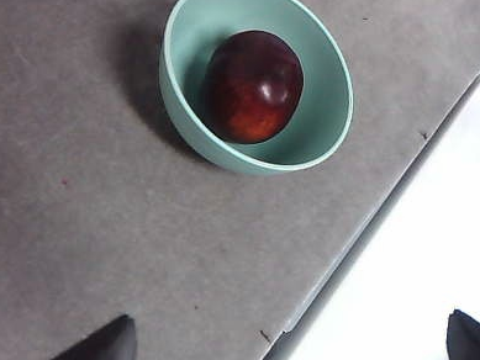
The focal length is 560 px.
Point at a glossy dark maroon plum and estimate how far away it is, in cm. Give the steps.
Pixel: (254, 72)
Opposite edges: (253, 31), (253, 142)
Apparent span = 142 - 31 = 111 px
True span: about 6.3 cm
Depth = focal length * true span / apparent span = 560 * 6.3 / 111 = 31.8 cm
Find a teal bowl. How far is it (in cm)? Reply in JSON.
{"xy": [227, 6], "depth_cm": 34.4}
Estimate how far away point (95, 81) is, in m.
0.322
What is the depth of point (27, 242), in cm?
27.9
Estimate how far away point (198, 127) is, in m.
0.293
